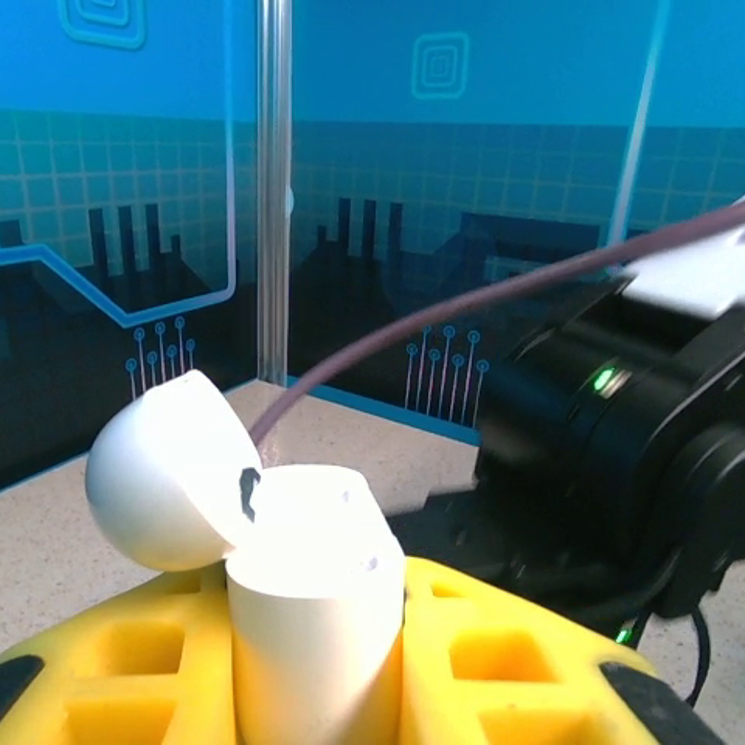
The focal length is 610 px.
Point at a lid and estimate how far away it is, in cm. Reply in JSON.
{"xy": [174, 466], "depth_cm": 6.5}
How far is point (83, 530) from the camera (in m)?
0.617
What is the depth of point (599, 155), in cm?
68.9
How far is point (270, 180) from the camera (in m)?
0.937
